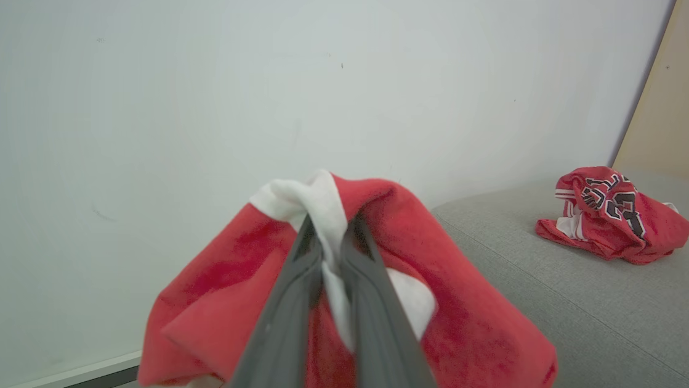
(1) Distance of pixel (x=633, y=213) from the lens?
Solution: 46.8 centimetres or so.
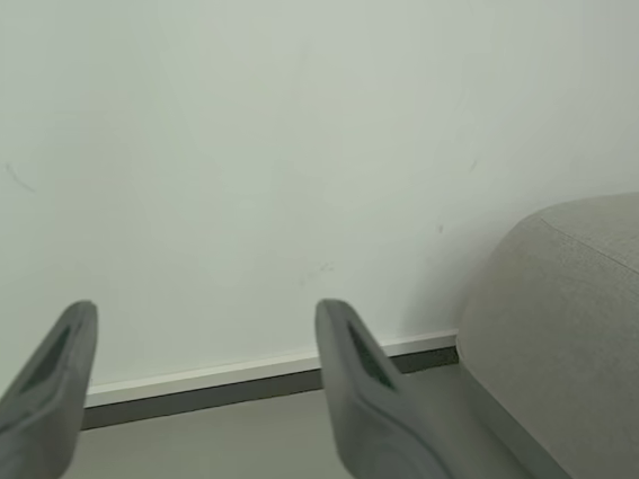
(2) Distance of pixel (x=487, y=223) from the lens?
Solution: 86.8 centimetres or so.
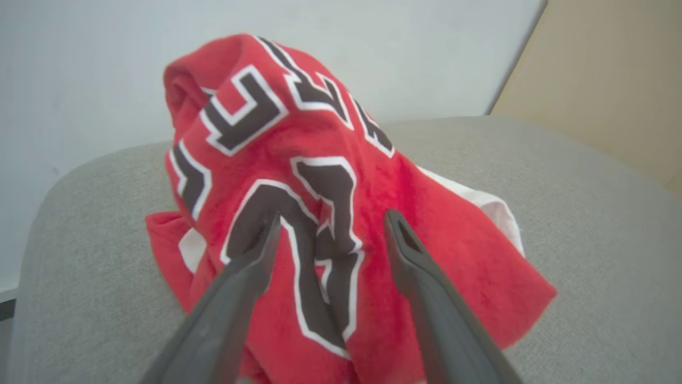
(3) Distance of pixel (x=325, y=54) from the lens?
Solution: 49.3 centimetres or so.
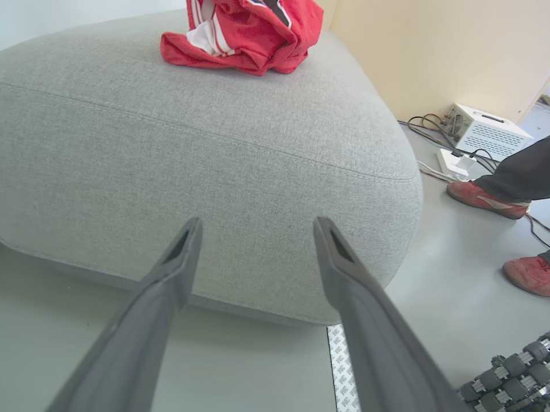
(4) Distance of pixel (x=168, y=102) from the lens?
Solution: 26.9 centimetres or so.
